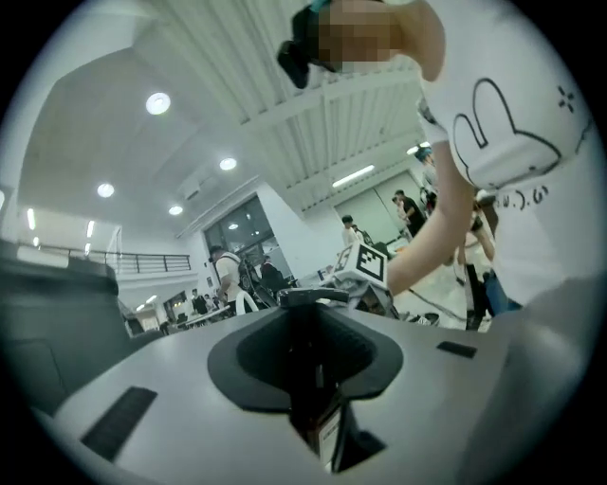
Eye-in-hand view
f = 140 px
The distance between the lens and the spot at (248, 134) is 1.47 m.
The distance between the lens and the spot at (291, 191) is 3.42 m.
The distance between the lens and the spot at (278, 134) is 1.76 m.
